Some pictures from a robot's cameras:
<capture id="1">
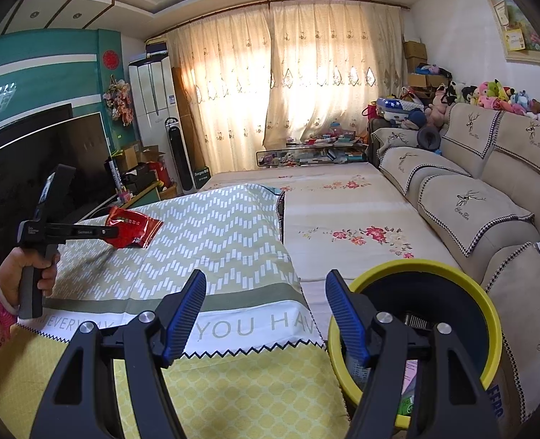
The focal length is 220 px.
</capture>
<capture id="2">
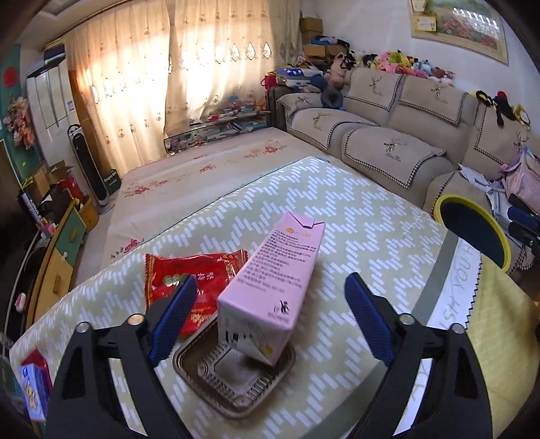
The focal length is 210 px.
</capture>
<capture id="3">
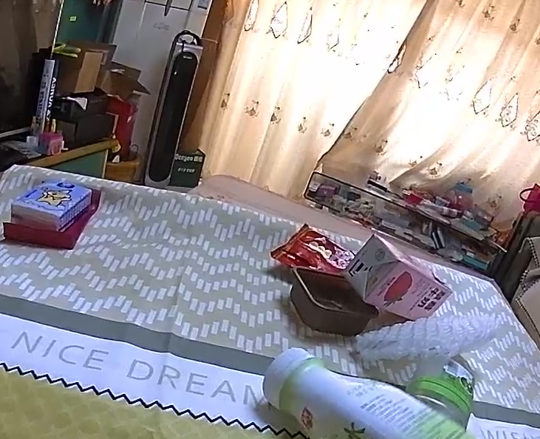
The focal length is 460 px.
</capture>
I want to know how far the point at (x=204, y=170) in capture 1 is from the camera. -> The point at (x=204, y=170) in capture 1 is at a depth of 2.67 meters.
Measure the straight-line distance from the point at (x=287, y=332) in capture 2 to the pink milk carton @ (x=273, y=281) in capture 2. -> Measured point to point, the point at (x=287, y=332) in capture 2 and the pink milk carton @ (x=273, y=281) in capture 2 are 0.03 meters apart.
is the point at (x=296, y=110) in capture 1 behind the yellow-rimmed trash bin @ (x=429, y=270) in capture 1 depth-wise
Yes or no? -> Yes
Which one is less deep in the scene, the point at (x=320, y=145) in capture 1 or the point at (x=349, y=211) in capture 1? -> In the comparison between the point at (x=320, y=145) in capture 1 and the point at (x=349, y=211) in capture 1, the closer to the camera is the point at (x=349, y=211) in capture 1.
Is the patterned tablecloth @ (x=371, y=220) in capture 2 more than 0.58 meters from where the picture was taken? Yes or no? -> No
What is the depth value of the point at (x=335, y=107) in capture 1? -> The camera is separated from the point at (x=335, y=107) in capture 1 by 2.34 meters.
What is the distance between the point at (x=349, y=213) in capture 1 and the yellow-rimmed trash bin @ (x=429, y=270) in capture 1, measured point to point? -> The segment joining the point at (x=349, y=213) in capture 1 and the yellow-rimmed trash bin @ (x=429, y=270) in capture 1 has a length of 1.12 meters.
